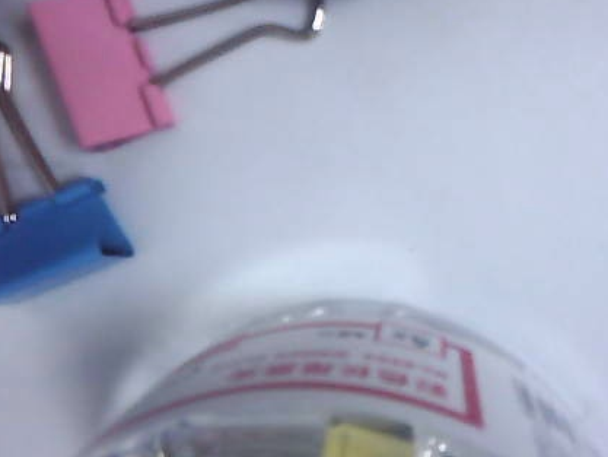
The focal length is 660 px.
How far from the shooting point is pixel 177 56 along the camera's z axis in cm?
11.4

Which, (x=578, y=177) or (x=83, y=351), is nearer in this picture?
(x=578, y=177)

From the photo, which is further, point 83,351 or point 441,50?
point 83,351

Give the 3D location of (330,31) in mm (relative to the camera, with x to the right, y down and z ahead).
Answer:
(4, -32, 107)

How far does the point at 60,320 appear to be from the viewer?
0.125m

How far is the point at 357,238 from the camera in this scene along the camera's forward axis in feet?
0.367

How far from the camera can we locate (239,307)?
11.8cm

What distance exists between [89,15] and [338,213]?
0.053 meters

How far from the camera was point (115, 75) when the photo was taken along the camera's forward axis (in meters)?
0.112

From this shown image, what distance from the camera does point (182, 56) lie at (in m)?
0.114

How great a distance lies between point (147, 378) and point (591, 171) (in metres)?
0.085

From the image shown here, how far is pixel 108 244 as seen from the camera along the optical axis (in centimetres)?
11.7

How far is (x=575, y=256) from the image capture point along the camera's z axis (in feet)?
0.347

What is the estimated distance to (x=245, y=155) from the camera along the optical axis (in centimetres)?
11.3

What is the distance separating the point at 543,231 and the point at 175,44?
0.226ft

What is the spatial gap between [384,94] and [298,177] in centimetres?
2.0

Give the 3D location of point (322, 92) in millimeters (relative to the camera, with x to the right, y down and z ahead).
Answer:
(3, -22, 109)

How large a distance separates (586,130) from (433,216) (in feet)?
0.090

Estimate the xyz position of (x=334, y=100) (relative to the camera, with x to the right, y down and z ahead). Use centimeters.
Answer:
(0.5, -2.1, 10.9)

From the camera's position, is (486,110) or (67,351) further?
(67,351)

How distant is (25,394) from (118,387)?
0.019 metres
